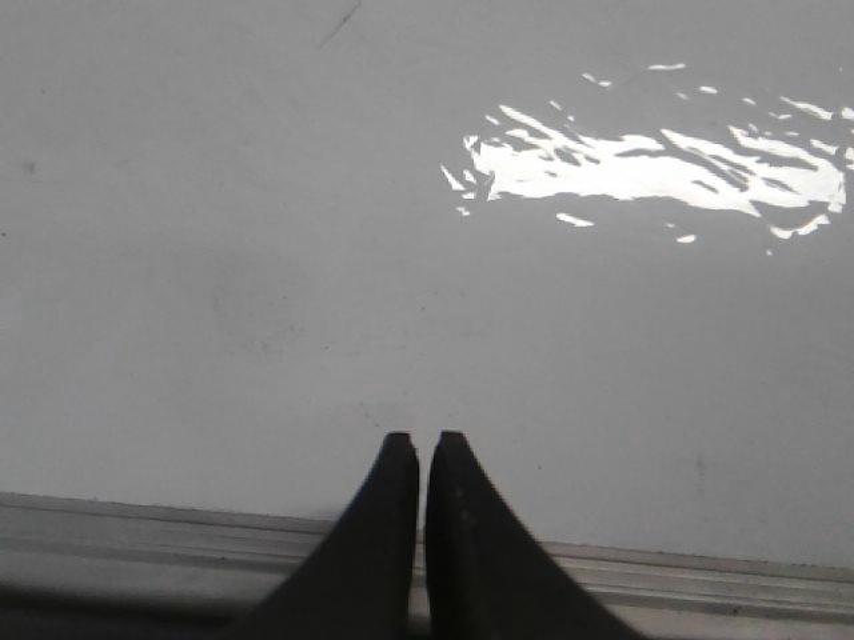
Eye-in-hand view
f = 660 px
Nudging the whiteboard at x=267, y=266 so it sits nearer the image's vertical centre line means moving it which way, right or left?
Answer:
right
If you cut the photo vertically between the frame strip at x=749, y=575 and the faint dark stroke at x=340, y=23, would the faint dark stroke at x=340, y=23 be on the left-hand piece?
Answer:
yes
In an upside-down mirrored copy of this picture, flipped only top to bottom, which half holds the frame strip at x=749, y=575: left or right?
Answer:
right
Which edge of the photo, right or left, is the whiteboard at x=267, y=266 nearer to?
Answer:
left
